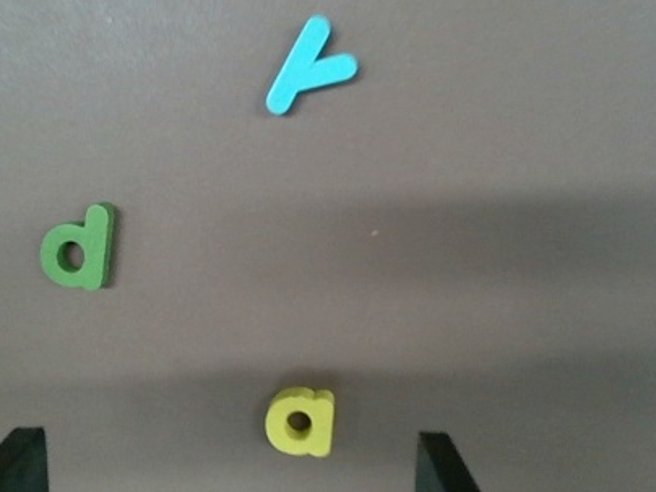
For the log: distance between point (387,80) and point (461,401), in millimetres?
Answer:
122
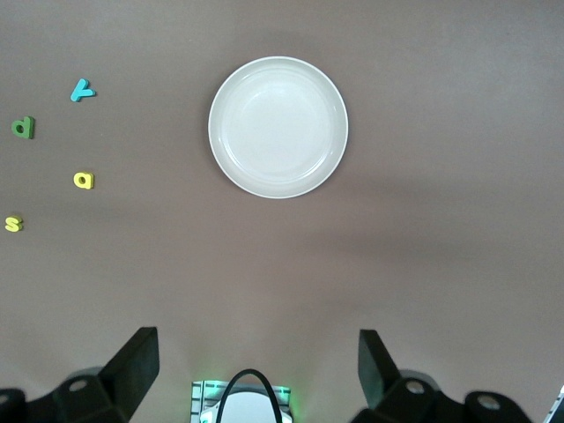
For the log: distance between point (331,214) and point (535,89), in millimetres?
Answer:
351
